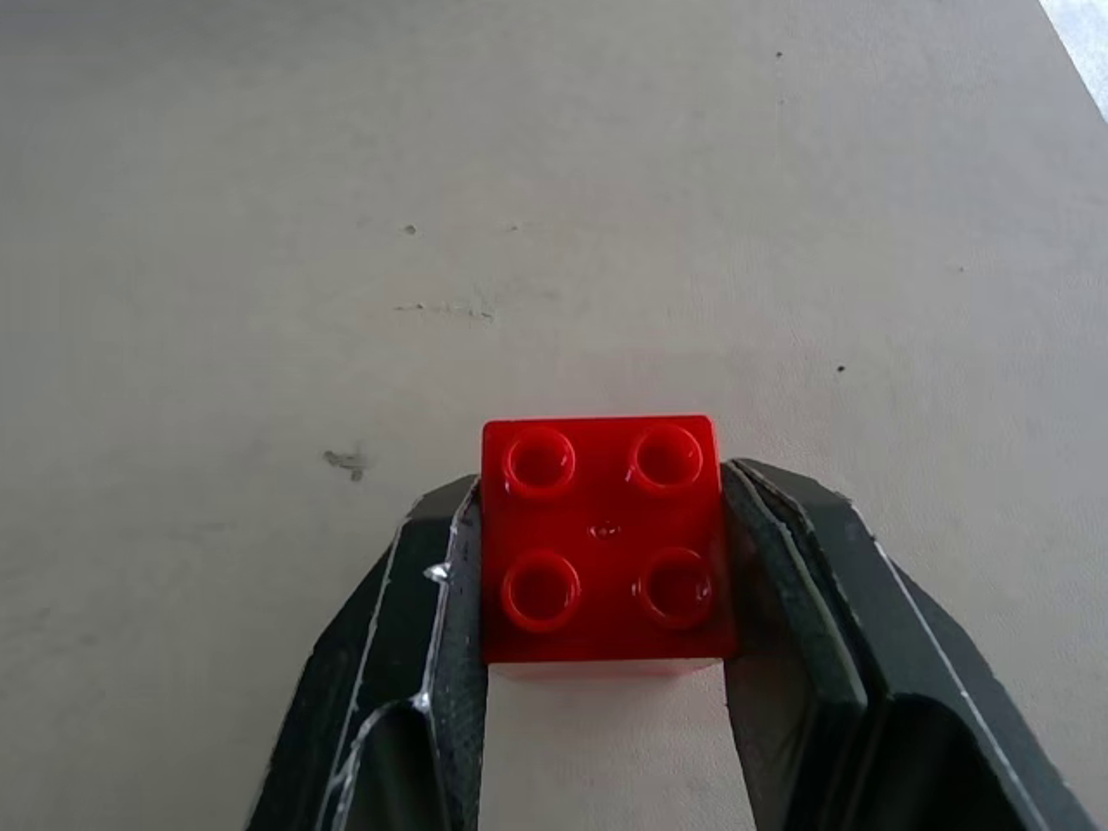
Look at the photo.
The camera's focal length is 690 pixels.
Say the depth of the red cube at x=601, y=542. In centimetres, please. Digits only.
8.4
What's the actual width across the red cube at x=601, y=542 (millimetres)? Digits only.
30
